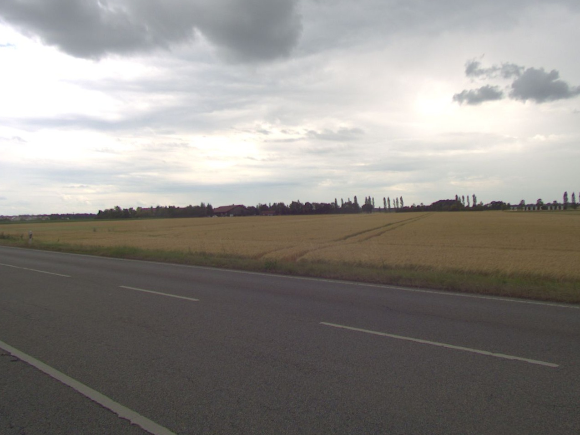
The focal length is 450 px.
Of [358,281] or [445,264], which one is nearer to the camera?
[358,281]

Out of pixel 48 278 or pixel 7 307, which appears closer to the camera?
pixel 7 307

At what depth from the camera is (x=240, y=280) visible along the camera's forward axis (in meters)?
11.7

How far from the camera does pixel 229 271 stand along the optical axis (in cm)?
1397

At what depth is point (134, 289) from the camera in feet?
34.0

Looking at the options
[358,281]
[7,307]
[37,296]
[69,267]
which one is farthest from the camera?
[69,267]

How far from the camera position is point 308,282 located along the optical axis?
1115cm

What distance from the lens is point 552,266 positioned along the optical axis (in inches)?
503

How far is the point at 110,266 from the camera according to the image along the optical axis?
15954mm

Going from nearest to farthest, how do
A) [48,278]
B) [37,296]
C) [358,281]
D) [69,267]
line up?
[37,296] < [358,281] < [48,278] < [69,267]

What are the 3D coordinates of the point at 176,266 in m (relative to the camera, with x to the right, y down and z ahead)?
(-3.89, 1.64, 15.62)

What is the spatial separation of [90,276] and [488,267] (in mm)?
11451

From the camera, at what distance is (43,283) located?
37.5ft

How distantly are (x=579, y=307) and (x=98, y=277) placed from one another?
1139cm

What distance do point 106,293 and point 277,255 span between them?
10.4 m

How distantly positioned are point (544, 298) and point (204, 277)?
320 inches

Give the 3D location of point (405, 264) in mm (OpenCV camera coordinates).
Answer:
(3664, 1449, 14408)

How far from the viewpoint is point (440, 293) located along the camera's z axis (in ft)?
30.5

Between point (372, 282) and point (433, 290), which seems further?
point (372, 282)

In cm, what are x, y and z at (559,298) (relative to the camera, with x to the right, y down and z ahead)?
(492, 143, 831)

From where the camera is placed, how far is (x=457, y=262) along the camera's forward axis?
14.4 meters

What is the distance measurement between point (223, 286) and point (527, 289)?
6376 millimetres

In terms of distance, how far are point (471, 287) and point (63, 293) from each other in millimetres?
8564
